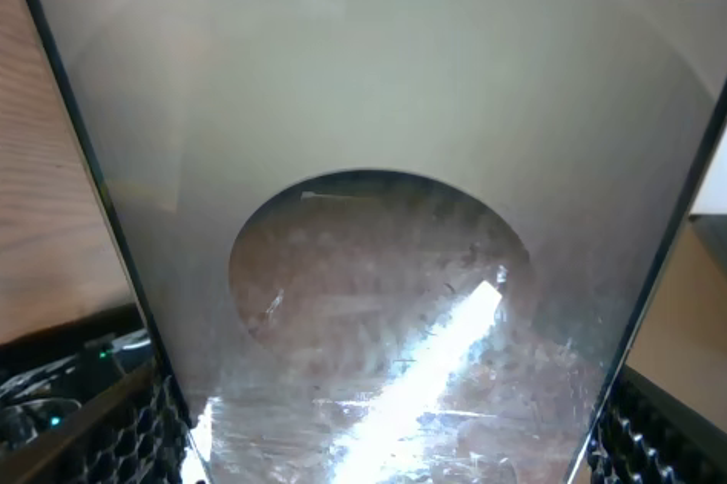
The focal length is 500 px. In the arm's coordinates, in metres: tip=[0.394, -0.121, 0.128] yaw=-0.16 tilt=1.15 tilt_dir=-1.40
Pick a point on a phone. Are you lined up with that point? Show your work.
Phone: pixel (398, 117)
Where the gripper would land, going straight down: (394, 384)
Gap right in the image ≈ 0.025 m
Gap up in the image ≈ 0.035 m
Image right, in the arm's axes = (cos(yaw), sin(yaw)) = (cos(-0.16), sin(-0.16)) = (0.987, -0.159)
Image up, in the arm's axes = (-sin(yaw), cos(yaw)) = (0.159, 0.987)
Move = gap right × image right + gap up × image up = 0.025 × (0.987, -0.159) + 0.035 × (0.159, 0.987) = (0.030, 0.031) m
New position = tip + move = (0.394, -0.121) + (0.030, 0.031) = (0.424, -0.090) m
Length of the move = √(0.030² + 0.031²) = 0.043 m
Lined up (within 0.02 m)? 0.043 ≥ 0.02, so no
